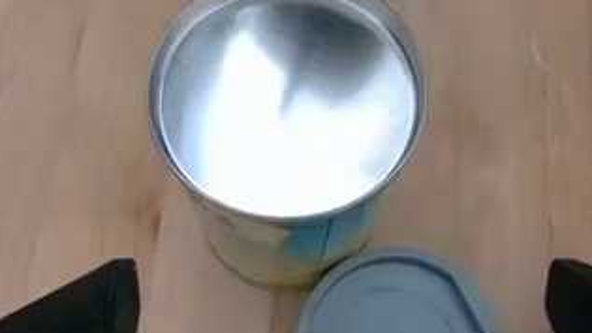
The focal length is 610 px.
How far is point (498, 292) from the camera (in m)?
0.23
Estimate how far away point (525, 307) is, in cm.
22.5
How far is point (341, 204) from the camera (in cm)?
14.1
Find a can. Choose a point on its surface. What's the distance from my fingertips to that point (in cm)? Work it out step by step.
Where the fingertips would meet: pixel (353, 281), depth: about 10.9 cm
Can: pixel (288, 76), depth: about 14.8 cm
Forward = object depth - fingertip depth = 14.8 - 10.9 = 3.9 cm
Right of the fingertips: about -1.2 cm
Down from the fingertips: about -4.3 cm
Total distance = sqrt(forward^2 + right^2 + down^2) = sqrt(3.9^2 + (-1.2)^2 + (-4.3)^2) = 5.9 cm
